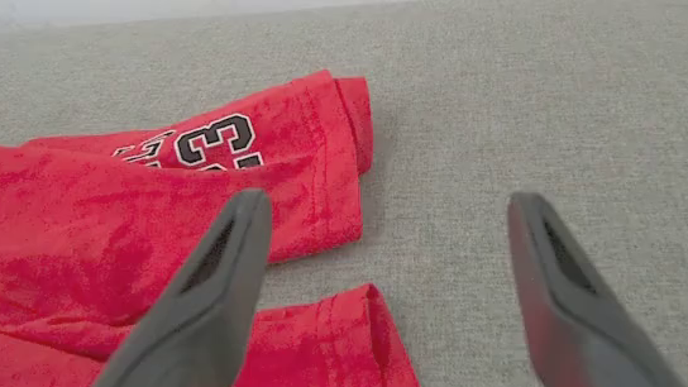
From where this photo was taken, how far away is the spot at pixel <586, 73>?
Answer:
0.313 metres
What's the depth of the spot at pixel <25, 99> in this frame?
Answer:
0.379 metres
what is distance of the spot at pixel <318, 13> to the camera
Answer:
0.409 metres
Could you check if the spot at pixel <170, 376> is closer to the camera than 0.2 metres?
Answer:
Yes
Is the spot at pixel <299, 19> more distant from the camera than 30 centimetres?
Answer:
Yes
